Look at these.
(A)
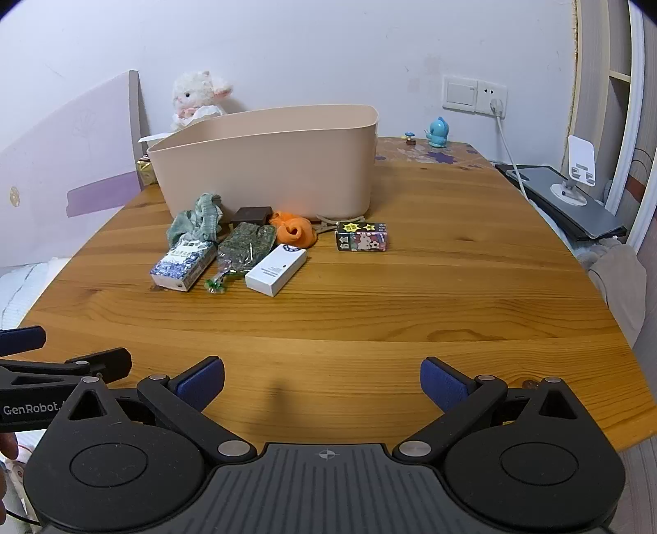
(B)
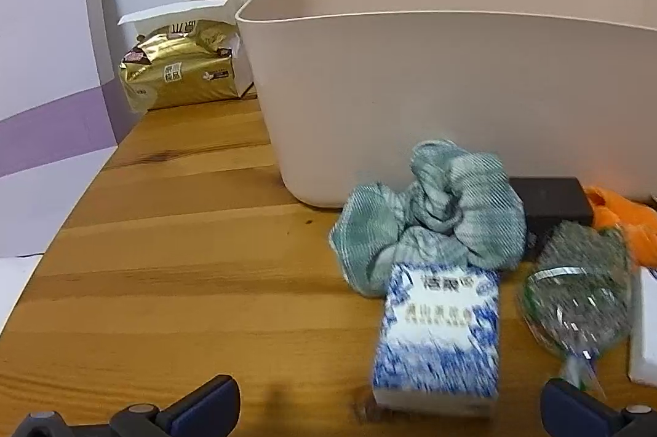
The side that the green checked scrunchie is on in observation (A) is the left.
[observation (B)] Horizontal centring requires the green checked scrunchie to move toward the left.
